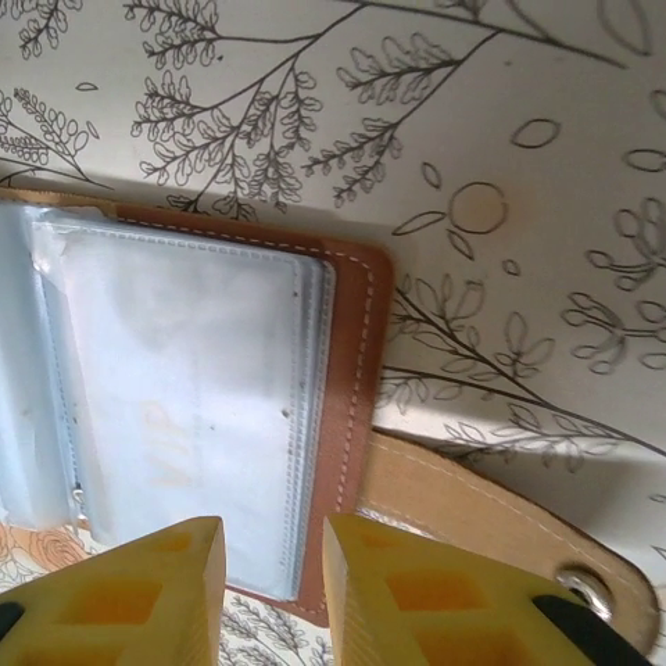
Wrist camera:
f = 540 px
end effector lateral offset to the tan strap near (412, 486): 3.0cm right
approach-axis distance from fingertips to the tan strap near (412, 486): 2.2cm
